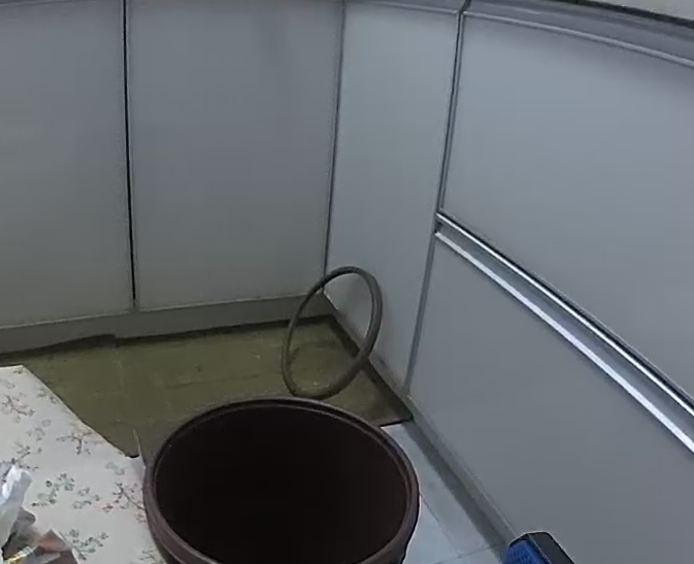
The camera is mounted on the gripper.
- Where along the depth axis is the surface at (83, 143), counting from the camera? In metres, please.
- 1.029m.
- How far away from the viewer does the surface at (126, 218) sit? In metres, please.
- 1.122m.
- What distance separates the surface at (26, 284) from the camera? In metres, please.
- 1.087m.
- how far past the surface at (676, 382) is the surface at (563, 66), depth-wise
In metres, please.
- 0.108m.
- Along the viewing direction, how far away is the surface at (68, 452)? In metres, please.
- 0.593m.
- What's the camera's distance to the surface at (329, 120)? In metres, please.
- 1.204m.
